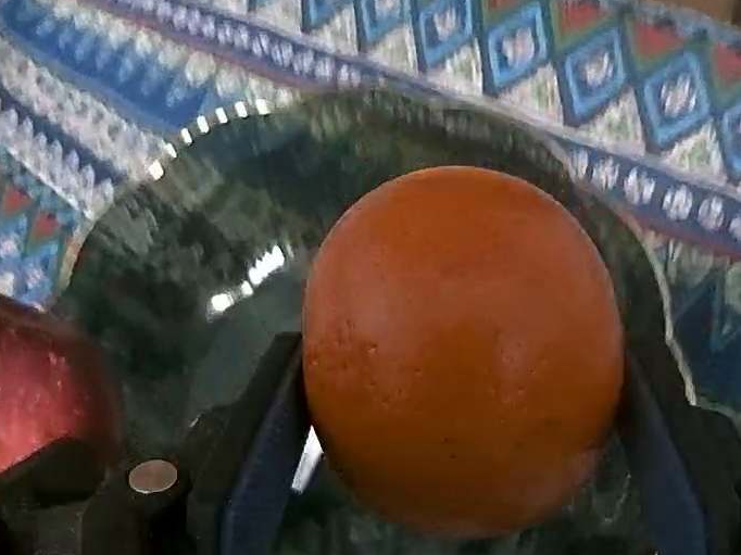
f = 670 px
I need the width of the round orange @ column 461, row 350.
=> Somewhere near 2.0 in.
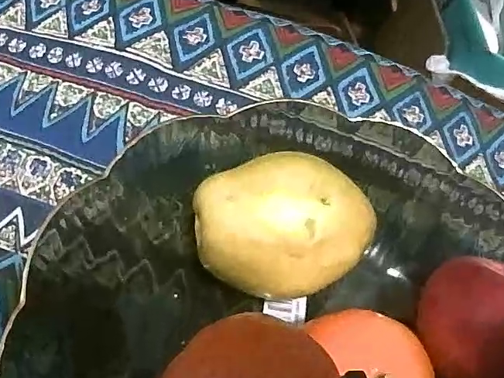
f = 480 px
I need the width of the yellow pear @ column 284, row 225.
=> Somewhere near 2.9 in.
